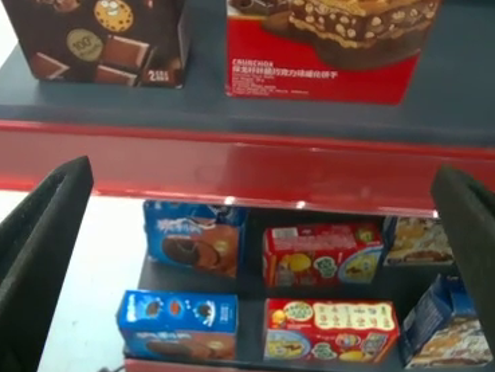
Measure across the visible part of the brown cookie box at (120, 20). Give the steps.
Real size ≈ 9.3 cm
Edge pixels: (11, 20), (181, 20)
Apparent size = 181 - 11 = 170 px
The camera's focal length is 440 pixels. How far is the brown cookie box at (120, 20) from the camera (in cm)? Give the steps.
Distance from the camera = focal length * real size / apparent size = 440 * 9.3 / 170 = 24.1 cm
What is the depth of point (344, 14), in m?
0.208
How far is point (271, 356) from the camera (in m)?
0.561
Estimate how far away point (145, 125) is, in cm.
24.4
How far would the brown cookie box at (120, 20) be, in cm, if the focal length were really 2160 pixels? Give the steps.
Distance from the camera = focal length * real size / apparent size = 2160 * 9.3 / 170 = 118.2 cm
